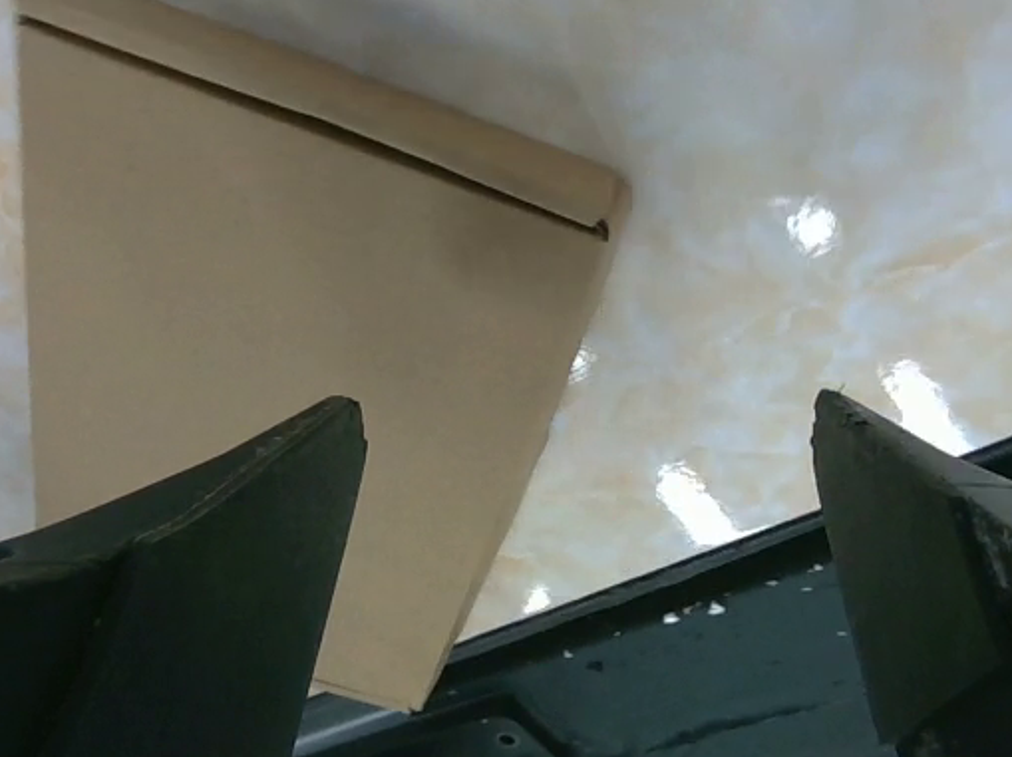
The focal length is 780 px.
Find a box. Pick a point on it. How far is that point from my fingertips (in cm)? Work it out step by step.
Where the fingertips would meet: at (583, 415), depth ≈ 14.9 cm
Box: at (271, 336), depth ≈ 19.0 cm
Forward = object depth - fingertip depth = 19.0 - 14.9 = 4.1 cm
Right of the fingertips ≈ -7.6 cm
Down from the fingertips ≈ -1.4 cm
Distance = √(forward² + right² + down²) = √(4.1² + (-7.6)² + (-1.4)²) = 8.7 cm
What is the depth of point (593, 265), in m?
0.17
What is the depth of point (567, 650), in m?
0.29
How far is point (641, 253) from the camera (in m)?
0.20
